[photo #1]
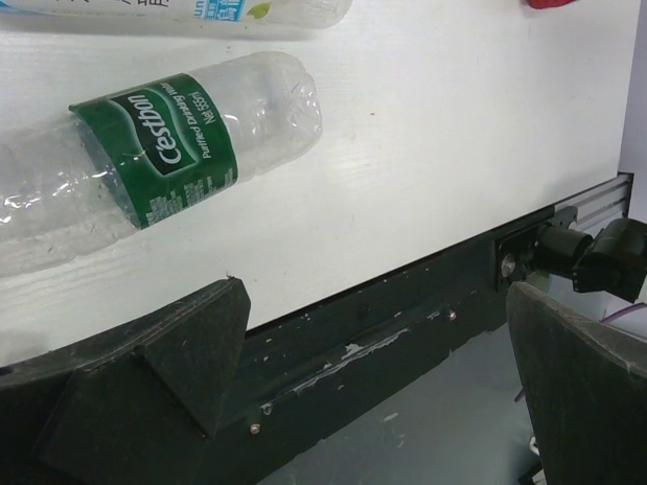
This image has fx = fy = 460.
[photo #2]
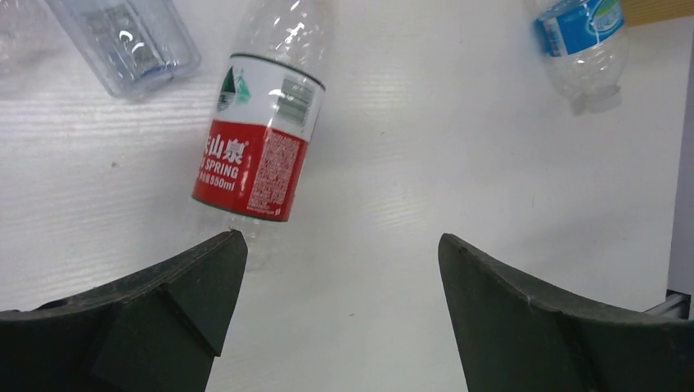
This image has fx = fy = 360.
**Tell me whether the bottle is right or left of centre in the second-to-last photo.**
Left

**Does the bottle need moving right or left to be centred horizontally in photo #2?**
Left

